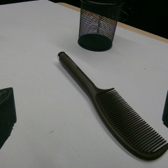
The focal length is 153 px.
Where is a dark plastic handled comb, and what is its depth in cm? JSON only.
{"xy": [117, 112], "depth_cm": 20.1}
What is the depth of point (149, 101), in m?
0.233
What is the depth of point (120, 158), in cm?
16.6
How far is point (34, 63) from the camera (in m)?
0.288
